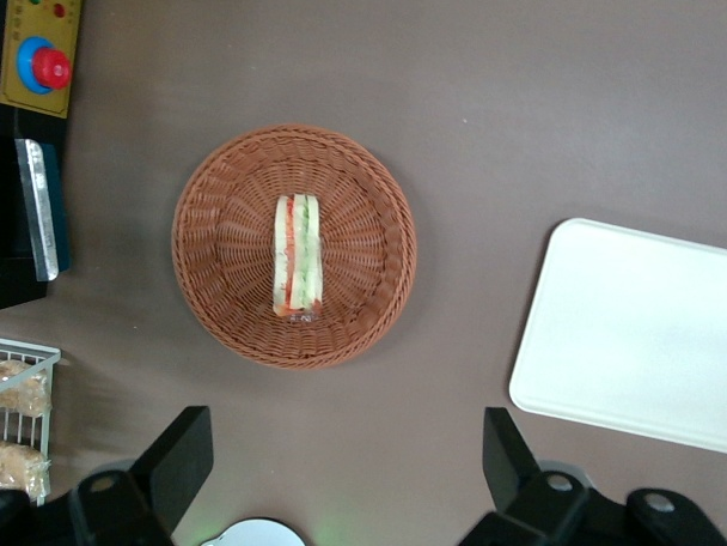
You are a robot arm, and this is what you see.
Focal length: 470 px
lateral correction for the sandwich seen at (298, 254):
left
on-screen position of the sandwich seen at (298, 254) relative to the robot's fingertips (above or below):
above
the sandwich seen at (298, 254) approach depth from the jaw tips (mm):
355
